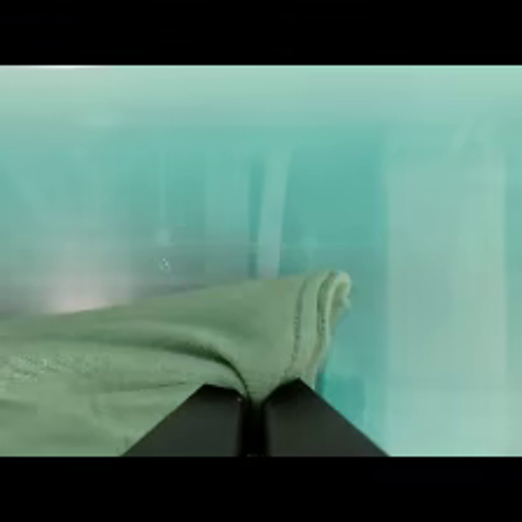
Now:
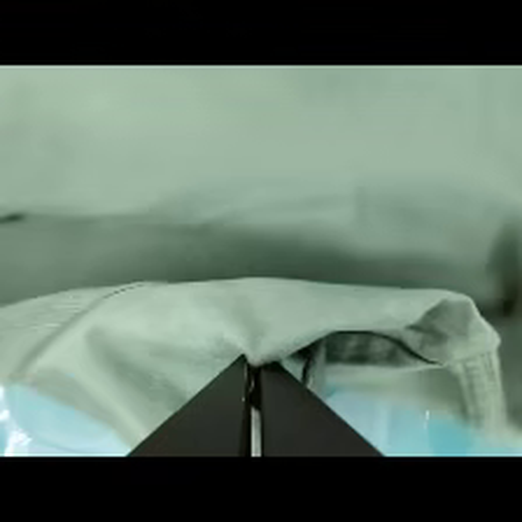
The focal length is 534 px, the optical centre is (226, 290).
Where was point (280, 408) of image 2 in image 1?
on the gripper
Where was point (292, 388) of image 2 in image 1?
on the gripper
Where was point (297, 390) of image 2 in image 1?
on the gripper
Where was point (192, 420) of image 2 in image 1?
on the gripper
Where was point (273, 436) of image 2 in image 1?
on the gripper
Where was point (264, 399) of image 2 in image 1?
on the gripper
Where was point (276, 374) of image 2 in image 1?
on the gripper
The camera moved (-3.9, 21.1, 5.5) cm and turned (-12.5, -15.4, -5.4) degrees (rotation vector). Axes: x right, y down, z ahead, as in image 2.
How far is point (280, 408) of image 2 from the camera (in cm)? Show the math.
Match in image 1: it moves with the camera, so can't triangulate
Depth by eye ≈ 12.9 cm
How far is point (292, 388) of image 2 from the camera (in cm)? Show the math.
Match in image 1: it moves with the camera, so can't triangulate
Depth by eye ≈ 14.0 cm
